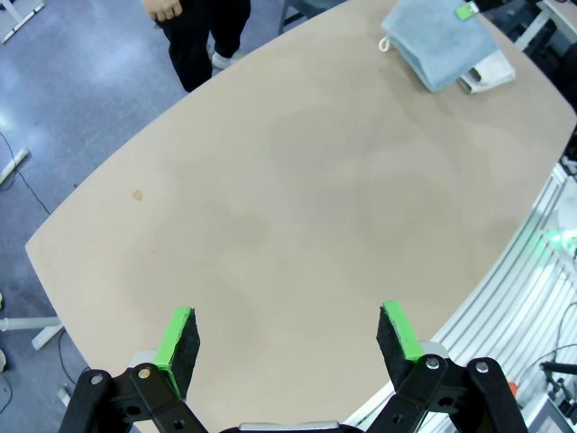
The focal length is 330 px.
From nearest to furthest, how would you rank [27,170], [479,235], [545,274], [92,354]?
[92,354], [479,235], [545,274], [27,170]

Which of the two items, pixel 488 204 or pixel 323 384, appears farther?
pixel 488 204

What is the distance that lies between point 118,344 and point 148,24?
6.547ft

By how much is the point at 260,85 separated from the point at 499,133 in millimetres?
491

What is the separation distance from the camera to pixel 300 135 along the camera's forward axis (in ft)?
1.776

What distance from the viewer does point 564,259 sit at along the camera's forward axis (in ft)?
2.082

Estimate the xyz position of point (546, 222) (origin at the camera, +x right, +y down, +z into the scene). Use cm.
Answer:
(67.2, 0.0, 65.7)

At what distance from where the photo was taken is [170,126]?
1.780 ft

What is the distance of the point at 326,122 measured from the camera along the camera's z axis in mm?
549

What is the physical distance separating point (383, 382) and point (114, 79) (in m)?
1.935

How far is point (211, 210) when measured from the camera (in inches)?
20.08

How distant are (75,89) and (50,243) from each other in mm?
1609

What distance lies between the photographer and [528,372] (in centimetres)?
57.9

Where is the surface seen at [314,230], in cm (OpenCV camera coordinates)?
(4.2, 1.2, 50.6)

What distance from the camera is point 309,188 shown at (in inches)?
20.52

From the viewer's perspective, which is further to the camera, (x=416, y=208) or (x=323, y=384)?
(x=416, y=208)

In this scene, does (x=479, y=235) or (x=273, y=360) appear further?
(x=479, y=235)

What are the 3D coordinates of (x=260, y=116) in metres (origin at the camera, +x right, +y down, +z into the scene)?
(-0.047, -0.184, 0.549)

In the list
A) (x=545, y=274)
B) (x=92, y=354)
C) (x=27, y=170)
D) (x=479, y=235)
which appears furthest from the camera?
(x=27, y=170)

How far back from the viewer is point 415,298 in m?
0.485

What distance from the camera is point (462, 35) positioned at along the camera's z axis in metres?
0.442

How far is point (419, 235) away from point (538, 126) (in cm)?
44.0

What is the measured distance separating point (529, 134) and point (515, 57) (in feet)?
0.800
